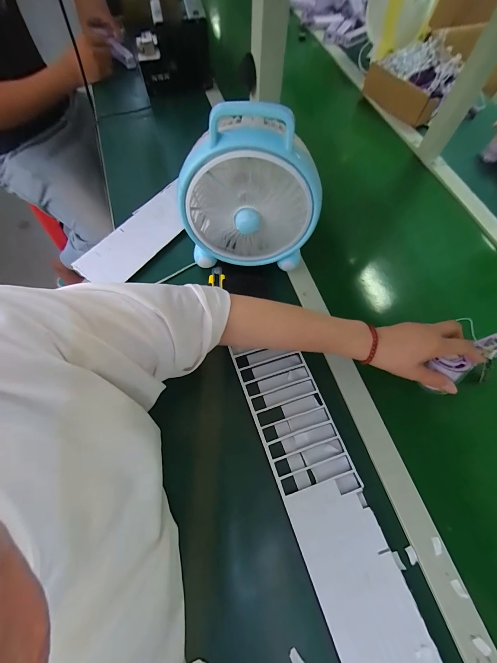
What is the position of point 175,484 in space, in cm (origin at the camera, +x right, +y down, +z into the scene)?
(-10.5, 21.9, 40.4)

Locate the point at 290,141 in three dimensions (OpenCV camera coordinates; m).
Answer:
(0.049, -0.224, 0.332)

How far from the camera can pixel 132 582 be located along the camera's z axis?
25.1 cm

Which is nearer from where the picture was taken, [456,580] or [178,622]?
[178,622]

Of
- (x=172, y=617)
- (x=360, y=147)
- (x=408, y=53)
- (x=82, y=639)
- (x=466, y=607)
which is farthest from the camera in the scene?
(x=360, y=147)

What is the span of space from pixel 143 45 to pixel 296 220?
720 mm

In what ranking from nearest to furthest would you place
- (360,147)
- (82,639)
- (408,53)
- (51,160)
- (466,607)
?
(82,639), (466,607), (408,53), (51,160), (360,147)

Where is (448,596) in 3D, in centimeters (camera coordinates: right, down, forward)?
(24.7, 32.6, 34.8)

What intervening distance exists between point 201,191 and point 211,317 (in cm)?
19.8

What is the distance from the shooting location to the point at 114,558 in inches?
9.38

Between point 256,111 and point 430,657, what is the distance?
64.7cm

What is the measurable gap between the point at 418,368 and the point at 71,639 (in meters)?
0.422

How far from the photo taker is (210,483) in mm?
409

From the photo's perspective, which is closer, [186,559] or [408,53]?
[186,559]

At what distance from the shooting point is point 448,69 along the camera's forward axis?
74.3 centimetres

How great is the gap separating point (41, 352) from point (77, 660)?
0.697ft

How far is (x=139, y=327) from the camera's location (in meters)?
0.290

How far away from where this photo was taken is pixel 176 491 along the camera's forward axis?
40.2 centimetres

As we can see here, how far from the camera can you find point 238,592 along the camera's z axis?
0.348 m

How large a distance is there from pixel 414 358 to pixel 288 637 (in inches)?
14.34

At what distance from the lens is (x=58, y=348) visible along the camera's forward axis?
0.229 metres

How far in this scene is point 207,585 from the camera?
1.151 ft

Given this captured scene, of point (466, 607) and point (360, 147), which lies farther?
point (360, 147)
